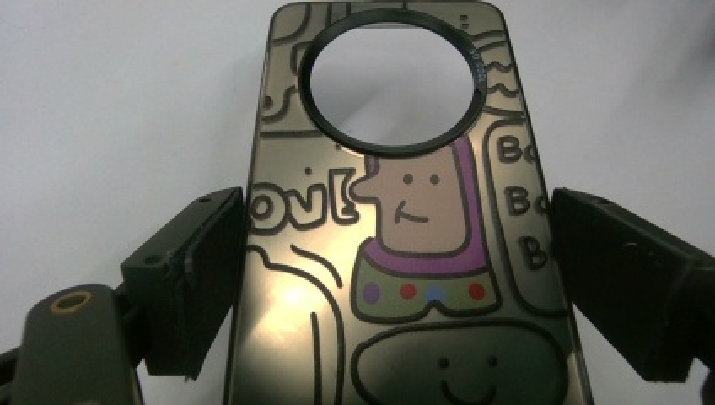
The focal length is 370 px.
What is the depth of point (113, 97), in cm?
14.2
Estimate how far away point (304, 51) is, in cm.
10.4
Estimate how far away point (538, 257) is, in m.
0.078
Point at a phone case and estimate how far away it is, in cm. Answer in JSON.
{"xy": [403, 307], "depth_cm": 7.5}
